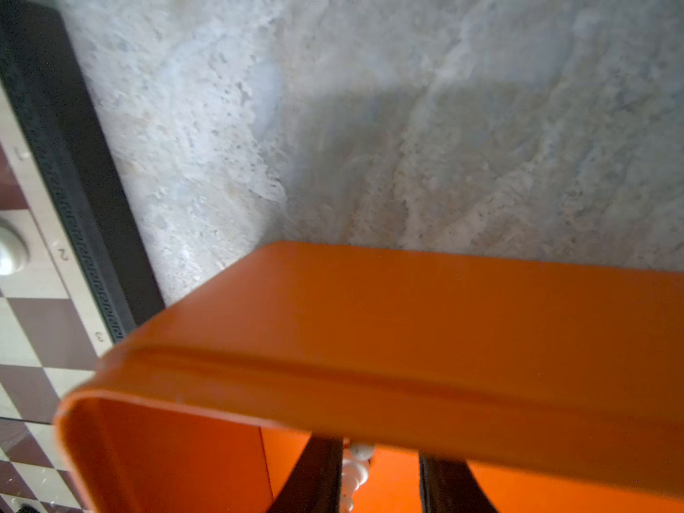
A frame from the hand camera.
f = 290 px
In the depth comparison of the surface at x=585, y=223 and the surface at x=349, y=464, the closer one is the surface at x=585, y=223.
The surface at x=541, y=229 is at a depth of 3.0 in.
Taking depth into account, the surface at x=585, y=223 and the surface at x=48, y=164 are 6.2 in apart.
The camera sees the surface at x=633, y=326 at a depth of 2.0 in.
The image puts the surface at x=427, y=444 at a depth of 1.4 in.
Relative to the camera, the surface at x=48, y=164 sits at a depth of 3.9 in.
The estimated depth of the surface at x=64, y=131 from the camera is 3.8 in.
